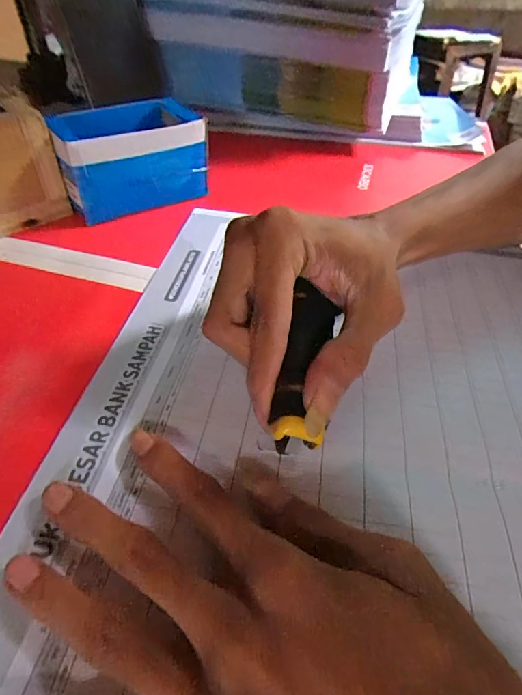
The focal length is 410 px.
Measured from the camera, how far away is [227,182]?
0.464 m

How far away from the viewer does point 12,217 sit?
0.322 meters

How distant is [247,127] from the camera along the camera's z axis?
0.505 m

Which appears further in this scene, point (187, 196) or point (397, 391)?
point (187, 196)

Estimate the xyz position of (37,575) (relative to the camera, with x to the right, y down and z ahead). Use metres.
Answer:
(-0.081, 0.082, 0.150)

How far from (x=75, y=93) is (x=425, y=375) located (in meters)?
0.481

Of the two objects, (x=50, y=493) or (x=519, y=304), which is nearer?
(x=50, y=493)

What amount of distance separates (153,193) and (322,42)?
0.785 ft

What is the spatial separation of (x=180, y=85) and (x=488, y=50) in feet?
7.629

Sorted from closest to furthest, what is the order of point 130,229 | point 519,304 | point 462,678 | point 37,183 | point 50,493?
point 462,678 < point 50,493 < point 519,304 < point 37,183 < point 130,229

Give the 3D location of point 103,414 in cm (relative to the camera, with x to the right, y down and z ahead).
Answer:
(-7.9, 3.4, 20.7)

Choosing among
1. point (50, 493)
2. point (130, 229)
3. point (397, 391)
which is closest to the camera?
point (50, 493)

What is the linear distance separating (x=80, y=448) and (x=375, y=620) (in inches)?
5.57

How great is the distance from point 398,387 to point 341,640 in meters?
0.132

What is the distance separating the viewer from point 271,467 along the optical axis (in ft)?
0.625

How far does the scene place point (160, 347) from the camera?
0.242m

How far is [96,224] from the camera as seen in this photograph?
0.342 metres

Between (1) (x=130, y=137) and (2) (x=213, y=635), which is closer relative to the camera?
(2) (x=213, y=635)

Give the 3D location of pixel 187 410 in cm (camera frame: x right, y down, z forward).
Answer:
(-3.7, 3.2, 21.1)

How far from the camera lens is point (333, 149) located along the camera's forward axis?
0.480 meters

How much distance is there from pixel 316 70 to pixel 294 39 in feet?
0.139

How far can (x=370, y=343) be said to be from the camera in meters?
0.185

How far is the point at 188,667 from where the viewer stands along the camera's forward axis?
0.123 metres
